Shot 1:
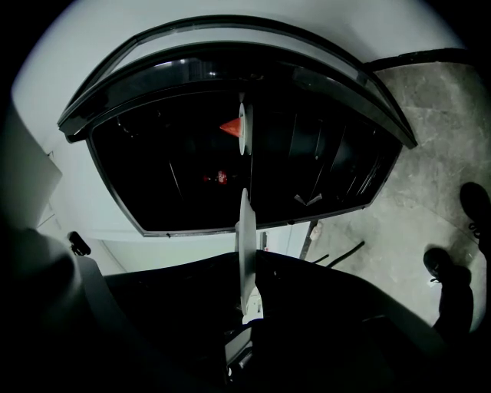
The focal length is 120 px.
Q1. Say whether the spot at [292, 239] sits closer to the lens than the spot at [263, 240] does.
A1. Yes

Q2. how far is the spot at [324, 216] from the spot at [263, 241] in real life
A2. 921 mm or so.

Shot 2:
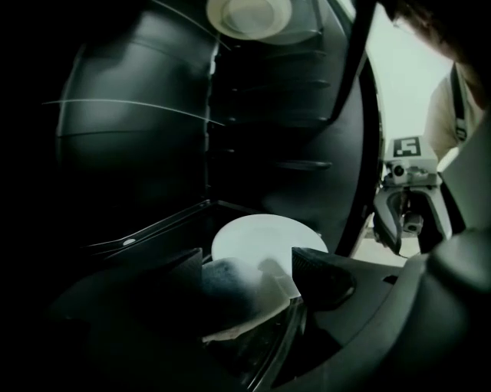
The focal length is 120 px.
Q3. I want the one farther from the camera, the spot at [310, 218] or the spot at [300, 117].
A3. Looks like the spot at [310, 218].

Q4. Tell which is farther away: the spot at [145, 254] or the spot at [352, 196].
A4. The spot at [352, 196].

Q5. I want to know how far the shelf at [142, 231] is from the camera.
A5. Close to 163 mm.

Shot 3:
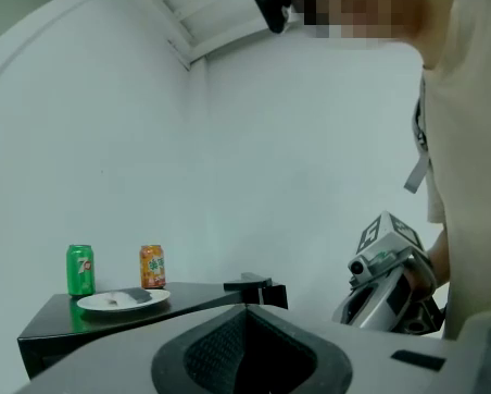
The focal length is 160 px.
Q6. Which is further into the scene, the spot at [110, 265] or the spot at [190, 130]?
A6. My answer is the spot at [190, 130].

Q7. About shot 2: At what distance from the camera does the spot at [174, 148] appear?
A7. Roughly 196 mm from the viewpoint.

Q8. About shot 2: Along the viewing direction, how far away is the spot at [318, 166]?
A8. About 167 mm.

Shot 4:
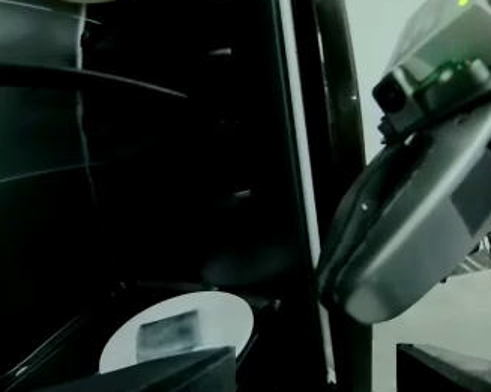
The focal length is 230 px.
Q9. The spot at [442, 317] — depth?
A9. I'd say 367 mm.

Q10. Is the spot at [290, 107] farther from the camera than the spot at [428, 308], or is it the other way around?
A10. I'd go with the spot at [428, 308].

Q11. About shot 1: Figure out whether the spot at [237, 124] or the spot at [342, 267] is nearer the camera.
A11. The spot at [237, 124].

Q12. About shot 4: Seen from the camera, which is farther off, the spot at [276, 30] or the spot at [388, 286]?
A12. Looks like the spot at [276, 30].

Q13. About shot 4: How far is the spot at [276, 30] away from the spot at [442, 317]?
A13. 662 mm or so.

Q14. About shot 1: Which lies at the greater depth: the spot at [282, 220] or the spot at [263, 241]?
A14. The spot at [263, 241] is the farther one.

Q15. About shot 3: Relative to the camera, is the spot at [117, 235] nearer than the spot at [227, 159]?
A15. Yes

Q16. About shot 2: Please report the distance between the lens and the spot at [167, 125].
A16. 170 mm, roughly.

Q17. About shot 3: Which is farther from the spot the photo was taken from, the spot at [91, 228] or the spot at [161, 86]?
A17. The spot at [161, 86] is the more distant one.

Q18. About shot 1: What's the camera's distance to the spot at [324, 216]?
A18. Looks like 394 mm.

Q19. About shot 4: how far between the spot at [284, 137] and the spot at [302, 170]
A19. They're about 35 mm apart.

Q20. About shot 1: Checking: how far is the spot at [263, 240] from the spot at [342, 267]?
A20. Best guess: 777 mm.

